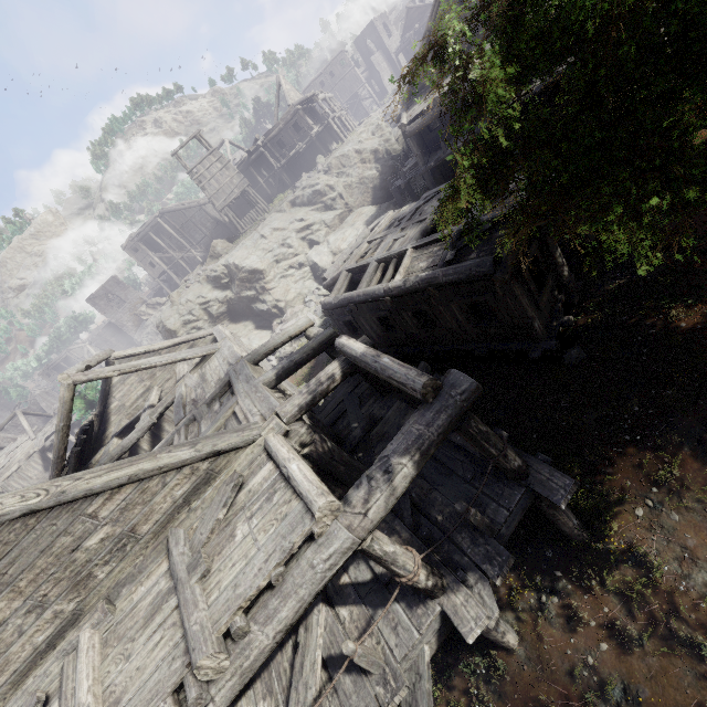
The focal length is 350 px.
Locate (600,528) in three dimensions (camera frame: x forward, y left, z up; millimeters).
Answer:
(6996, -4886, -3465)

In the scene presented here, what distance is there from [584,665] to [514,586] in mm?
1552

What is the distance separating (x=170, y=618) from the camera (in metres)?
5.15

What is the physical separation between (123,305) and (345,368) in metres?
70.2

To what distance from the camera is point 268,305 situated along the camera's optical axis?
25672 millimetres

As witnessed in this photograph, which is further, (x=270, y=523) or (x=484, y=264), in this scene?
(x=484, y=264)

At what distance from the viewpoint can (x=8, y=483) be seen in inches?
1353

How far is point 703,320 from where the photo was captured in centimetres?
838

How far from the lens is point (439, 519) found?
6.80m

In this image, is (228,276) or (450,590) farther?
(228,276)

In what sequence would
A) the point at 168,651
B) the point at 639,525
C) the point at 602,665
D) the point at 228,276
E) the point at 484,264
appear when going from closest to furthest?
the point at 168,651
the point at 602,665
the point at 639,525
the point at 484,264
the point at 228,276

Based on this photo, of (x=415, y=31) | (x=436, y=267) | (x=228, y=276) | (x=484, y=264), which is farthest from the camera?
(x=415, y=31)

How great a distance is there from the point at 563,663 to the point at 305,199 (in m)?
29.5

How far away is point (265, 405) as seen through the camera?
7445mm

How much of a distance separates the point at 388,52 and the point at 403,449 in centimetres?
8968

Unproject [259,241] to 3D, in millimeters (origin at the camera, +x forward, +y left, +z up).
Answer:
(27047, 7227, 8579)

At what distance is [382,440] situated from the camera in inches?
357

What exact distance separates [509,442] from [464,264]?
197 inches

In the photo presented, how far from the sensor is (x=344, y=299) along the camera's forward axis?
1472 cm

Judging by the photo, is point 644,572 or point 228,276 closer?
point 644,572

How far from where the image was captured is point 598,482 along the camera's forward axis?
7652 mm

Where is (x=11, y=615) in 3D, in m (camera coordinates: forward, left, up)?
(5.48, 5.30, -4.07)

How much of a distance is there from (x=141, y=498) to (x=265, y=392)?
2.99 m
